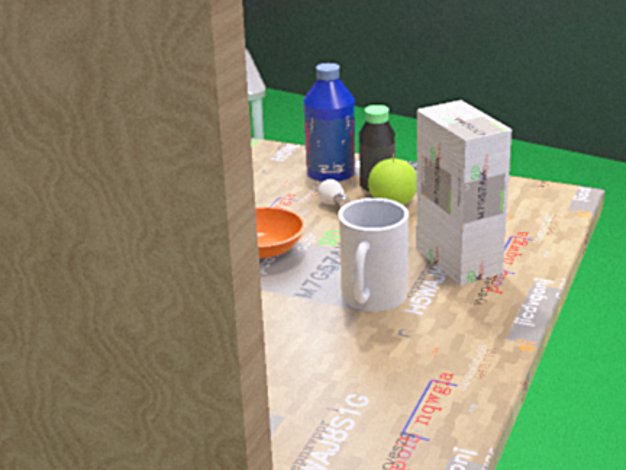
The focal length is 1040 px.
### At what distance from the camera does the bottle at (x=329, y=128) appear (cm)?
139.2 centimetres

### How far from the camera would you say the box at (x=462, y=190) is (cm)?
112.3 centimetres

### Given the mug at (x=373, y=254) and the bulb at (x=332, y=193), return the one farther from the camera.
The bulb

### Determine whether pixel (x=390, y=137) is located at a distance greater than 60 centimetres from the camera. Yes or no?
Yes

### Relative to pixel (x=455, y=289), how far back does pixel (x=338, y=173) sit (cm)?
25.4 centimetres

### How far is pixel (x=316, y=332) from me, looking through this camera (cm)?
110.5 centimetres

